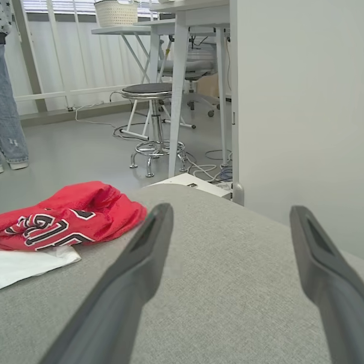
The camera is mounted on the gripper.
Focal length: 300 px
Q1. Farther one, the garment at (53, 218) or the surface at (47, 117)?
A1. The surface at (47, 117)

Q2. Need the closer of the surface at (124, 64) and the surface at (115, 5) to the camera.
A2. The surface at (115, 5)

Q3. The surface at (89, 170) and the surface at (329, 213): which one is nearer to the camera?
A3. The surface at (329, 213)

